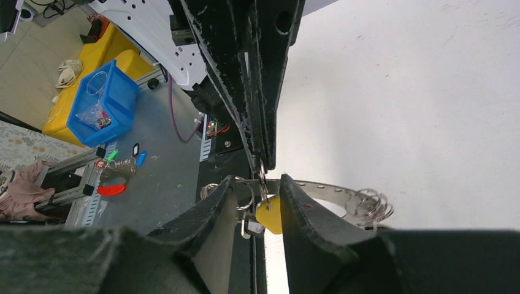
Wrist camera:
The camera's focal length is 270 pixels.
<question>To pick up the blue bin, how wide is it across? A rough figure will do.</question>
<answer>Looks like 10in.</answer>
